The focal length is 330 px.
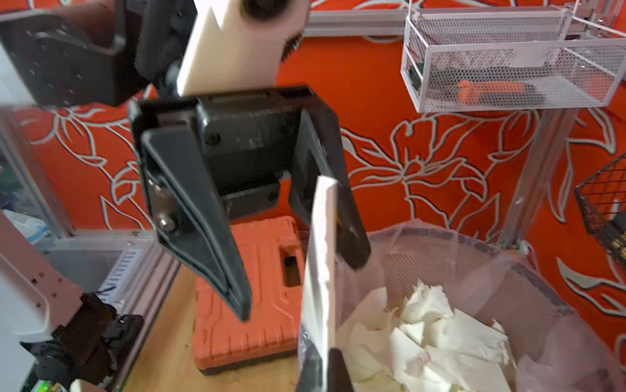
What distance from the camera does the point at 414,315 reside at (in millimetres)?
385

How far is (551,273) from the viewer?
63.2 cm

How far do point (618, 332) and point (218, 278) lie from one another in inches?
24.37

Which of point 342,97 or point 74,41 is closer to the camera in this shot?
point 74,41

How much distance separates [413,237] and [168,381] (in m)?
0.43

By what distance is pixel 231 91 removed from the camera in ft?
0.57

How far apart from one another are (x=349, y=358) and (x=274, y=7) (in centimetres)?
32.1

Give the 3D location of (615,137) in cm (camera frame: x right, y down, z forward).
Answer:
(45.5, -8.3, 47.9)

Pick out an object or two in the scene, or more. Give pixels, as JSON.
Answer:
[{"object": "takeout receipt", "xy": [320, 259]}]

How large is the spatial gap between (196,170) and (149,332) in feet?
1.81

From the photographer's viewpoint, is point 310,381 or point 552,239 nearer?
point 310,381

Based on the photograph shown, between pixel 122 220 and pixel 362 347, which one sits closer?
pixel 362 347

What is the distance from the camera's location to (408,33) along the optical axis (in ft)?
1.63

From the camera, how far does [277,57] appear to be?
0.538 feet

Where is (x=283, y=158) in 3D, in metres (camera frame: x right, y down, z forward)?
(-0.018, -0.021, 0.197)

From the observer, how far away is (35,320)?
418 mm

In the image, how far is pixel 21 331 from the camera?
0.42m

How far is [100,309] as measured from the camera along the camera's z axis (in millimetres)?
491
